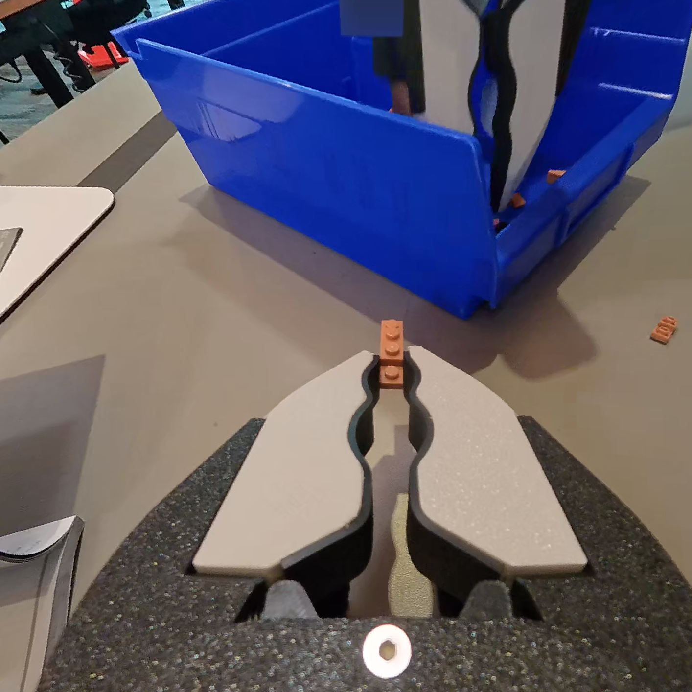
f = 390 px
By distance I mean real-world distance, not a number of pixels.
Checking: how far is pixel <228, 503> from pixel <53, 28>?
About 90.1 inches.
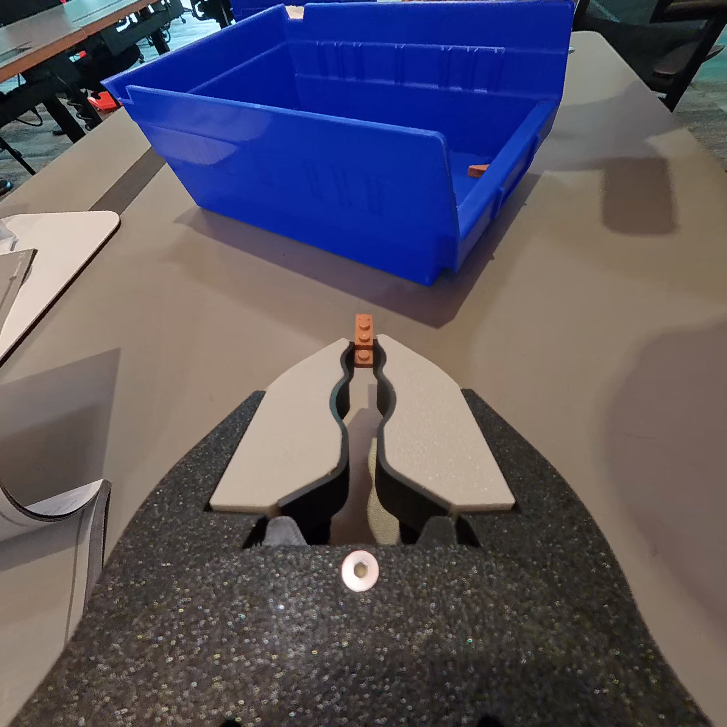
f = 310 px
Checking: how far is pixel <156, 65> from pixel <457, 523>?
About 15.1 inches.
